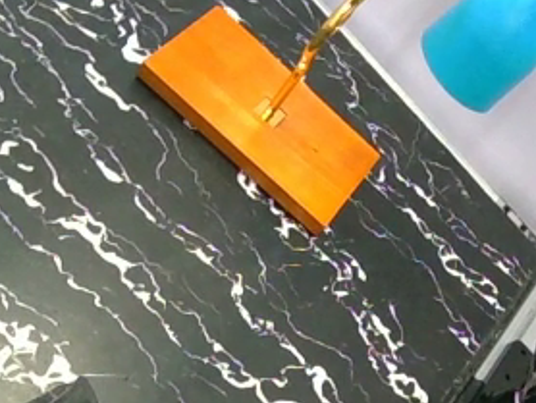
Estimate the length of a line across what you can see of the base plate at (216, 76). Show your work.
True size ≈ 20.9 cm
Edge pixels: (176, 37), (348, 198)
Size in the image = √((348 - 176)² + (198 - 37)²) = 236 px
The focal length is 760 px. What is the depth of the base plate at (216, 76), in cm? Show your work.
Distance = focal length · true size / size in the image = 760 · 20.9 / 236 = 67.3 cm
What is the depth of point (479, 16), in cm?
55.5
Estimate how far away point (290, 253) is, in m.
0.666
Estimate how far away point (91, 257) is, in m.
0.570
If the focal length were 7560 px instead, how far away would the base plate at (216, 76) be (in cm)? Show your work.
Distance = focal length · true size / size in the image = 7560 · 20.9 / 236 = 669.5 cm
